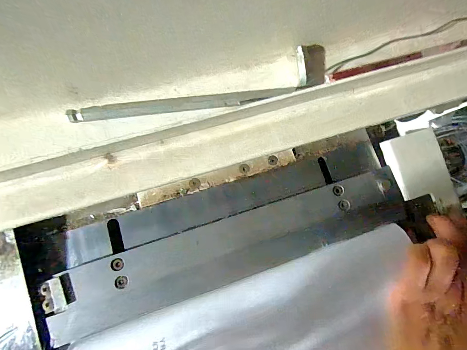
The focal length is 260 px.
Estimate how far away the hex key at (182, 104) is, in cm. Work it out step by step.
Edge pixels: (65, 114), (291, 92)
Physical size ≈ 11.6 cm
Size in the image = √((291 - 65)² + (114 - 92)²) = 227 px
Depth = focal length · physical size / size in the image = 260 · 11.6 / 227 = 13.3 cm
